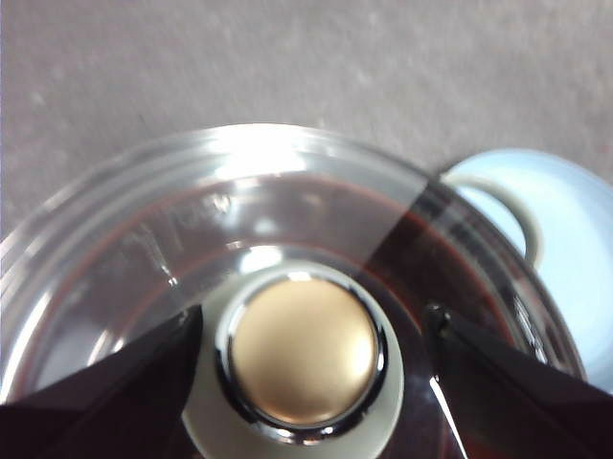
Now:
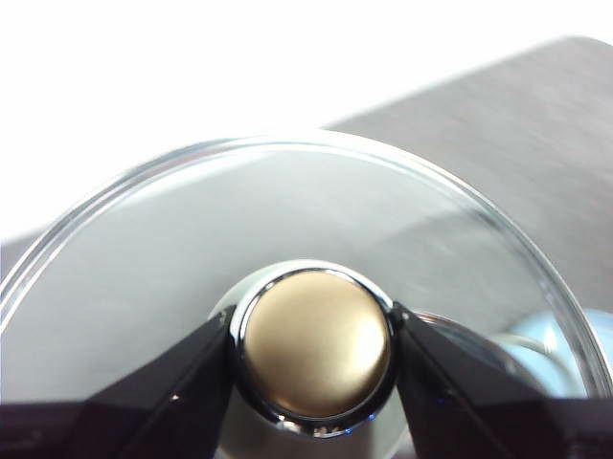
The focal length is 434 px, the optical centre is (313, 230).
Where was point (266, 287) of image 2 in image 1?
moved
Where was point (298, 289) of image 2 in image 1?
moved
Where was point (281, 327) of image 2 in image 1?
moved
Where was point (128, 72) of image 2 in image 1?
out of view
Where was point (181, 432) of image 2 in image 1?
on the gripper
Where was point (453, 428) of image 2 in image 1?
on the gripper
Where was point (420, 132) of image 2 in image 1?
out of view
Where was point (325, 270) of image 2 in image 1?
moved
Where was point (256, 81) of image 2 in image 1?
out of view
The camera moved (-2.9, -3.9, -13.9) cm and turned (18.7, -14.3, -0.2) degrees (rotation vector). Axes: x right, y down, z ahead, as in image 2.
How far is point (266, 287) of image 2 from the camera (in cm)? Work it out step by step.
Match in image 1: it moved, so can't triangulate
Estimated depth ≈ 10.8 cm
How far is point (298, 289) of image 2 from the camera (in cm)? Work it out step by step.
Match in image 1: it moved, so can't triangulate
Estimated depth ≈ 10.8 cm
